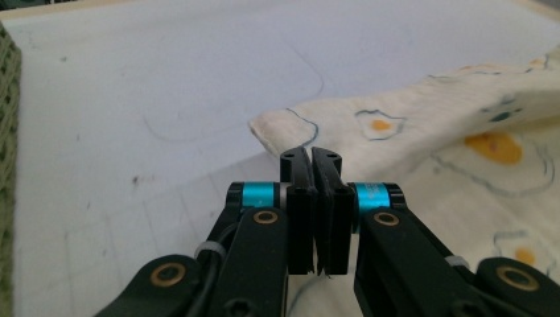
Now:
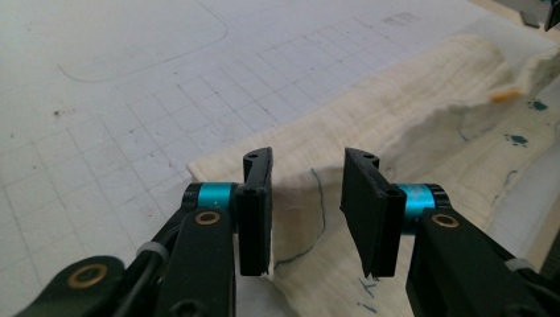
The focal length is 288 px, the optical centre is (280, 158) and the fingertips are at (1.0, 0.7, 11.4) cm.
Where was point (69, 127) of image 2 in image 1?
[146, 200]
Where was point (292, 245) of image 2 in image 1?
out of view
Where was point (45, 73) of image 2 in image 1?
[131, 127]
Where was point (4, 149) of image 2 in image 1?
[78, 224]
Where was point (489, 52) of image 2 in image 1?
out of view
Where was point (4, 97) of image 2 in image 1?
[89, 154]
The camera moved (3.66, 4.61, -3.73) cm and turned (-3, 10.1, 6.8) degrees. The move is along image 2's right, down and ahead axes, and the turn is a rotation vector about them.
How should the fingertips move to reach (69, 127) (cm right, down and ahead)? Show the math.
Match in image 1: (146, 200)
Lens distortion: small
Corrected for the turn = (146, 200) rotated by (3, -10.1, -6.8) degrees = (85, 209)
Shift in y = 209 − 127 = 82 px
Pixels from centre = 209 − 158 = 51 px
Depth = (focal length × move down − pixels from centre × move ahead) ÷ shift = (288 × 4.61 − 51 × (-3.73)) ÷ 82 = (1327.68 − (-190.23)) ÷ 82 = 1517.91 ÷ 82 = 18.5 cm
Right of the camera = (x − centre x) × depth ÷ focal length = (69 − 280) × 18.5 ÷ 288 = -13.6 cm
Down from the camera = (y − centre y) × depth ÷ focal length = (127 − 158) × 18.5 ÷ 288 = -2.0 cm
Offset = (right, down, depth) − fingertips = (-13.6, -2.0, 18.5) − (1.0, 0.7, 11.4) = (-14.6, -2.7, 7.1) cm
Between the fingers? no
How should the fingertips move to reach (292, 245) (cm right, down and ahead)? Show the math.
Match in image 1: out of view, so can't triangulate
Estimated depth ≈ 13.0 cm
Right of the camera = (x − centre x) × depth ÷ focal length = (292 − 280) × 13.0 ÷ 288 = 0.5 cm
Down from the camera = (y − centre y) × depth ÷ focal length = (245 − 158) × 13.0 ÷ 288 = 3.9 cm
Offset = (right, down, depth) − fingertips = (0.5, 3.9, 13.0) − (1.0, 0.7, 11.4) = (-0.5, 3.2, 1.6) cm
Between the fingers? no
